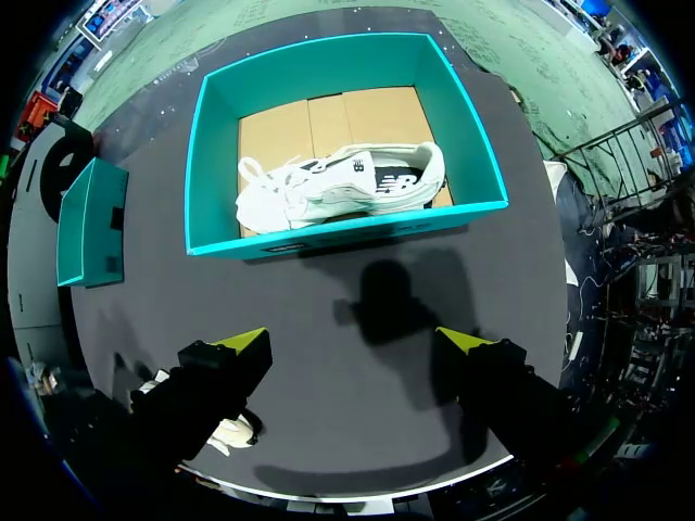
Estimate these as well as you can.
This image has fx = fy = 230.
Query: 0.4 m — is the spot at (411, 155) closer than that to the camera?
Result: Yep
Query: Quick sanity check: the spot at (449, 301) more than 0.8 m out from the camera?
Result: Nope
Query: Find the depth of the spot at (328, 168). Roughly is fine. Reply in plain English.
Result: The spot at (328, 168) sits about 0.26 m away.
